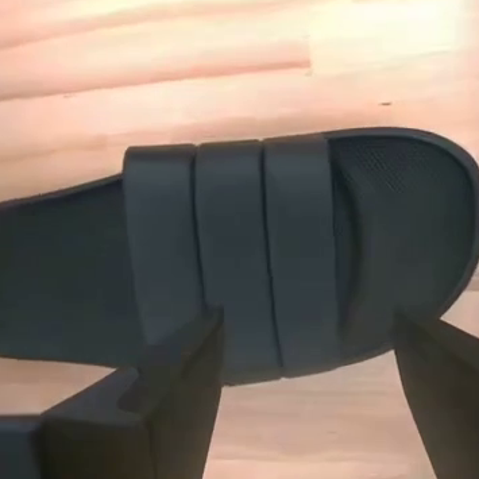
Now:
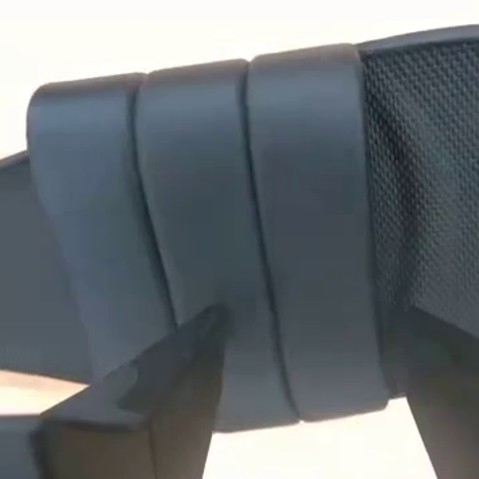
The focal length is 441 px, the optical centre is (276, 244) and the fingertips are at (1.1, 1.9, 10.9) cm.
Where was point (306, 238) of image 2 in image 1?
[297, 252]
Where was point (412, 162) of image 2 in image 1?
[358, 208]
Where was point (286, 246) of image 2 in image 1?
[284, 258]
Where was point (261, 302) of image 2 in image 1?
[264, 294]
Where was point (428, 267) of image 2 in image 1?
[368, 274]
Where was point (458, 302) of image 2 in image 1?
[385, 296]
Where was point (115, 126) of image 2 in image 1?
[181, 181]
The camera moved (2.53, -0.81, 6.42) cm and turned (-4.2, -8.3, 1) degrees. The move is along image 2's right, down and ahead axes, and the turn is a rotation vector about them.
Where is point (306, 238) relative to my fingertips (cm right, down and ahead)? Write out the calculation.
Same point in image 1: (297, 252)
Lens distortion: small
With the camera's turn undone = (297, 252) rotated by (4.2, 8.3, -1) degrees = (362, 219)
Shift in x = 362 − 306 = 56 px
Pixels from centre = 362 − 276 = 86 px
Depth = (focal length × move right − pixels from centre × move ahead) ÷ shift = (441 × 2.53 − 86 × 6.42) ÷ 56 = (1115.73 − 552.12) ÷ 56 = 563.61 ÷ 56 = 10.1 cm
Right of the camera = (x − centre x) × depth ÷ focal length = (306 − 276) × 10.1 ÷ 441 = 0.7 cm
Down from the camera = (y − centre y) × depth ÷ focal length = (238 − 244) × 10.1 ÷ 441 = -0.1 cm
Offset = (right, down, depth) − fingertips = (0.7, -0.1, 10.1) − (1.1, 1.9, 10.9) = (-0.4, -2.0, -0.8) cm
Between the fingers? no
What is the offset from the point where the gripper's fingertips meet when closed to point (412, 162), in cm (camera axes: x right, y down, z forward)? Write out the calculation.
Same point in image 1: (358, 208)
Lens distortion: small, but there's too little parallax to triangulate reliably
Depth ≈ 11.4 cm
Right of the camera = (x − centre x) × depth ÷ focal length = (412 − 276) × 11.4 ÷ 441 = 3.5 cm
Down from the camera = (y − centre y) × depth ÷ focal length = (162 − 244) × 11.4 ÷ 441 = -2.1 cm
Offset = (right, down, depth) − fingertips = (3.5, -2.1, 11.4) − (1.1, 1.9, 10.9) = (2.4, -4.0, 0.5) cm
Between the fingers? no
